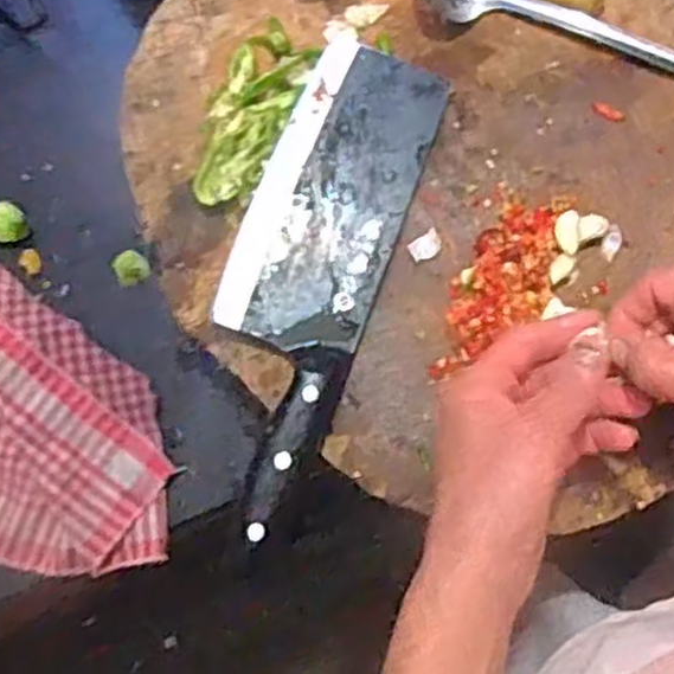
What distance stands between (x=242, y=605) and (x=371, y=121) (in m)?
1.011

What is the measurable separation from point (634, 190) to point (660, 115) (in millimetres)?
51

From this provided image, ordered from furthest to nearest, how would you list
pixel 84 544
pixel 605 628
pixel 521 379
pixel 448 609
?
pixel 84 544
pixel 605 628
pixel 521 379
pixel 448 609

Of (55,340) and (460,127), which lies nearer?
(460,127)

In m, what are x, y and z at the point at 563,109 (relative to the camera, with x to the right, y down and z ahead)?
(0.136, -0.136, 0.509)

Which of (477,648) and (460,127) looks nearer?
(477,648)

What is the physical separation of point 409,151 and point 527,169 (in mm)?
71

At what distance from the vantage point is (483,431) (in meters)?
0.379

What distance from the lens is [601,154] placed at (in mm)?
503

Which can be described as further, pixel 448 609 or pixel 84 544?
pixel 84 544

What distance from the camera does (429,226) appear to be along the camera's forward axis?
503 mm

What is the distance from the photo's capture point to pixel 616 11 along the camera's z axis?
1.684 ft

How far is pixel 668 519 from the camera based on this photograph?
1.215m

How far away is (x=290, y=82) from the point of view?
51.3 centimetres

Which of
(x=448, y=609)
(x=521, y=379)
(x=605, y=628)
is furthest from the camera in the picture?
(x=605, y=628)

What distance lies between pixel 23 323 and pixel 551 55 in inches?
14.41

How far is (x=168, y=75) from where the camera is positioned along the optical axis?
0.543 meters

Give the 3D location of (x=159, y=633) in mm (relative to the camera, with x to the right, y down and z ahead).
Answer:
(-237, 401, 1321)

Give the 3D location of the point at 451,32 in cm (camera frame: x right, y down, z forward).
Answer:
(6.9, -18.6, 52.0)

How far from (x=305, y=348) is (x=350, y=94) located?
0.150 m

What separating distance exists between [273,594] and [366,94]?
1022 mm

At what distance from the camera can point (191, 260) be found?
524mm

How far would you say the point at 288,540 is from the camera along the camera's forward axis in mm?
1402
